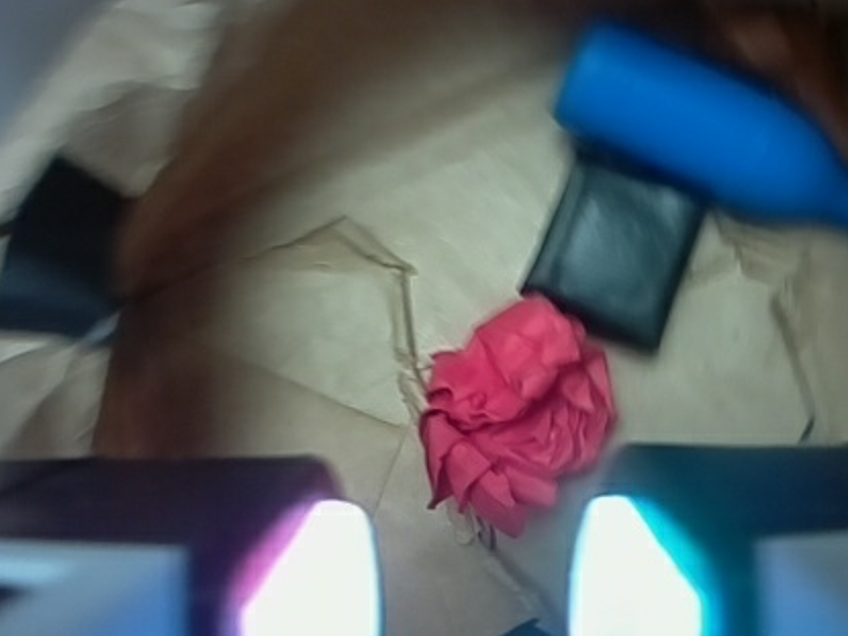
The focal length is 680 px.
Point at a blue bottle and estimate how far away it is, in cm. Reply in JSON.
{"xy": [732, 152], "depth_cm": 17.6}
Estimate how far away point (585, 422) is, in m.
0.184
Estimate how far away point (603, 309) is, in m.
0.186
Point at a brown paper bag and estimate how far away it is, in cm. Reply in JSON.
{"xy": [240, 152], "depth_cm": 21.0}
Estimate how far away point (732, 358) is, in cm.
19.9
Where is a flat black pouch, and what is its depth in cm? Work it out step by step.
Position in the image: (618, 248)
Edges: (585, 327), (646, 181)
Size in the image = sqrt((646 - 585)^2 + (327 - 181)^2) = 158 px
Physical size: about 4.4 cm
Depth = focal length * physical size / size in the image = 680 * 4.4 / 158 = 18.9 cm
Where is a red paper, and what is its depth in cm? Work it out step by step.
Position in the image: (517, 414)
Edges: (445, 351), (565, 477)
Size in the image = sqrt((565 - 445)^2 + (477 - 351)^2) = 174 px
Physical size: about 4.7 cm
Depth = focal length * physical size / size in the image = 680 * 4.7 / 174 = 18.4 cm
